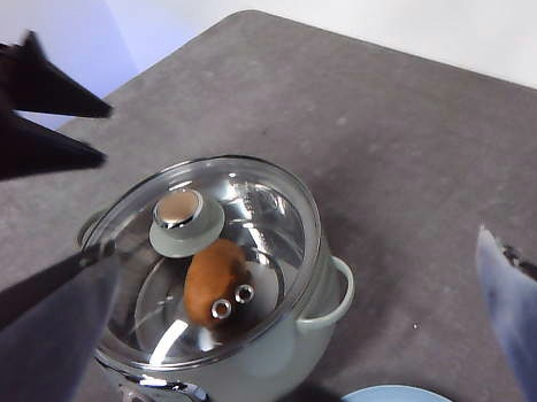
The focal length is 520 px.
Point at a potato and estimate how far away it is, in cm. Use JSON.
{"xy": [214, 281], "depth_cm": 50.0}
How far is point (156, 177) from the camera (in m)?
0.56
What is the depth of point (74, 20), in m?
1.38
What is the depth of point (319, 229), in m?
0.48
